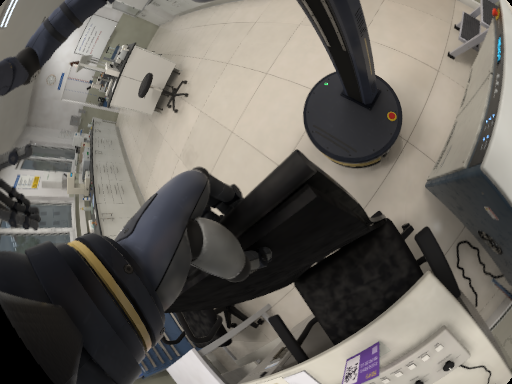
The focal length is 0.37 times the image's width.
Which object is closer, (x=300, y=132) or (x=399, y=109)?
(x=399, y=109)

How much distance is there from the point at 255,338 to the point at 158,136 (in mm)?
2825

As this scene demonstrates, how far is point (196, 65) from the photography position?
80.57 inches

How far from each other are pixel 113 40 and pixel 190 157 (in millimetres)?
5160

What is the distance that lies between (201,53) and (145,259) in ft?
9.172

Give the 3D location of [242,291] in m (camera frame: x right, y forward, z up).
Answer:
(-0.028, 0.357, -0.206)

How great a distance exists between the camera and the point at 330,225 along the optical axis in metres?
0.197

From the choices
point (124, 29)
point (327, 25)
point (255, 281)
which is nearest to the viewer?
point (255, 281)

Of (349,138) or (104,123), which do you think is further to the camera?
(104,123)

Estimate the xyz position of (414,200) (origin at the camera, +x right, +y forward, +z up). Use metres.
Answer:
(0.887, 0.808, -0.048)

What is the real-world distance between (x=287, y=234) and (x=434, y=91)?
1351 millimetres

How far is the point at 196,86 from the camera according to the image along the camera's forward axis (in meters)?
1.988

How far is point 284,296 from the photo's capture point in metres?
1.266

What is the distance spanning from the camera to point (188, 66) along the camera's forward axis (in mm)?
2168

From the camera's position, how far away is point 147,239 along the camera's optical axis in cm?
7.1

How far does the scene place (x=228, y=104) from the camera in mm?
1647

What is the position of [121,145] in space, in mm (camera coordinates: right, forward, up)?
(-3180, 3635, 1099)

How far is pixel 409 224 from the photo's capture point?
79.3 cm

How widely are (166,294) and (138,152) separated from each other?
3689 mm

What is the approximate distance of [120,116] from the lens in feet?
14.366

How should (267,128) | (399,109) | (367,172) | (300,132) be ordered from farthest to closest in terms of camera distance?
(267,128) > (300,132) > (367,172) > (399,109)

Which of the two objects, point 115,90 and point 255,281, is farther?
point 115,90

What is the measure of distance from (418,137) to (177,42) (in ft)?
12.652
